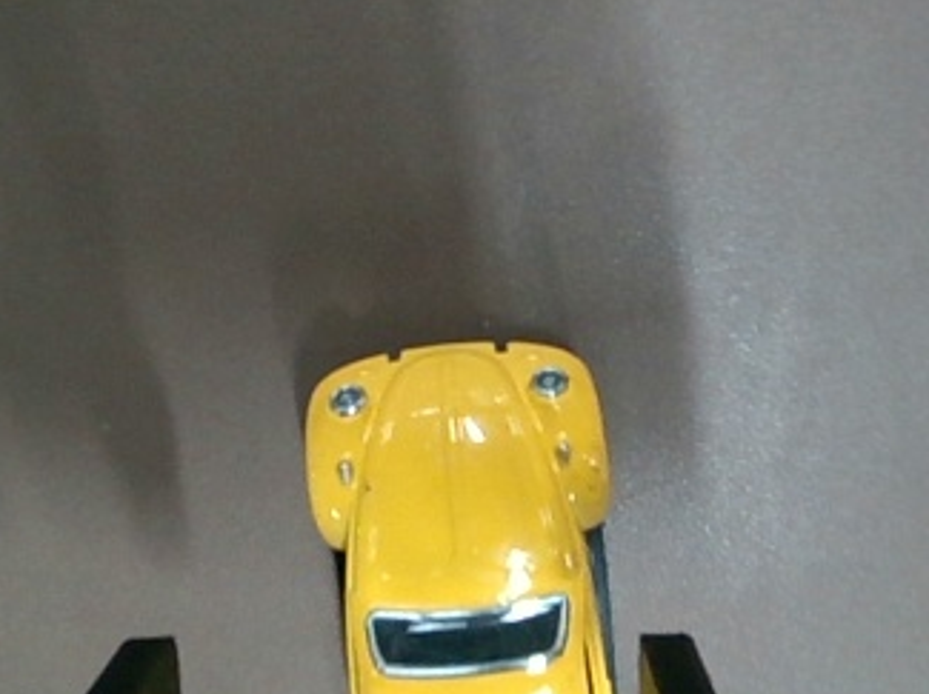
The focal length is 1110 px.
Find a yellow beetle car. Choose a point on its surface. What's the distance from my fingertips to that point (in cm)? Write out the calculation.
Where the fingertips would meet: at (411, 675), depth ≈ 16.4 cm
Yellow beetle car: at (455, 455), depth ≈ 15.3 cm
Forward = object depth - fingertip depth = 15.3 - 16.4 = -1.1 cm
Right of the fingertips ≈ 0.7 cm
Down from the fingertips ≈ -3.5 cm
Total distance = sqrt(forward^2 + right^2 + down^2) = sqrt((-1.1)^2 + 0.7^2 + (-3.5)^2) = 3.7 cm
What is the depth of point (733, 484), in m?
0.189
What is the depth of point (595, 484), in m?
0.159
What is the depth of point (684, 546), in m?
0.191
